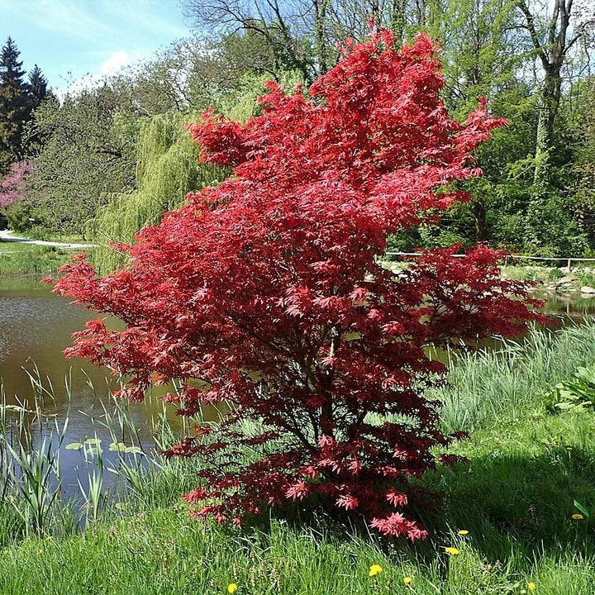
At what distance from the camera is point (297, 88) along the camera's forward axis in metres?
3.79

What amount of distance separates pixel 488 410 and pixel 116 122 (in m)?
15.2

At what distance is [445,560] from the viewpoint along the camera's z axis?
3.06m

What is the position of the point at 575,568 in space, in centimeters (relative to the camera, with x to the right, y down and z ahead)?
(134, 131, 279)

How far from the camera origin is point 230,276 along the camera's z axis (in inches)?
117

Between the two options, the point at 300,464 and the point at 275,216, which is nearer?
the point at 275,216

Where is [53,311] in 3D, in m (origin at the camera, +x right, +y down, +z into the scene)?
(-6.54, 0.37, 15.56)

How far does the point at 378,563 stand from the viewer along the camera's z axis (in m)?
2.95

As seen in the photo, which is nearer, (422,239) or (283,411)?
(283,411)

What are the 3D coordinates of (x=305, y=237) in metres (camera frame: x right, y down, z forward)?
(0.04, -0.31, 2.98)

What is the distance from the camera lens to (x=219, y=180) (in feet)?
41.8

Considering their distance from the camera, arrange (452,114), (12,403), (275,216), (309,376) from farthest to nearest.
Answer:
(452,114)
(12,403)
(309,376)
(275,216)

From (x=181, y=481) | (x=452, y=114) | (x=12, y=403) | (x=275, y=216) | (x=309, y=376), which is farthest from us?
(x=452, y=114)

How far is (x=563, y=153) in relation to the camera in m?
23.8

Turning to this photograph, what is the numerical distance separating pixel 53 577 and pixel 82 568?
17cm

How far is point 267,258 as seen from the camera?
312 centimetres

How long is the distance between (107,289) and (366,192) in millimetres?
1587

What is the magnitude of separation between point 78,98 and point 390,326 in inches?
843

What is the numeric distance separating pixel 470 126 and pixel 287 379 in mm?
1896

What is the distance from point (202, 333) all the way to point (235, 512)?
1116 millimetres

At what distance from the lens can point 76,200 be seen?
18.2 meters

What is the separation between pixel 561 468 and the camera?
13.6 ft

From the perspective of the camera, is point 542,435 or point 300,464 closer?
point 300,464
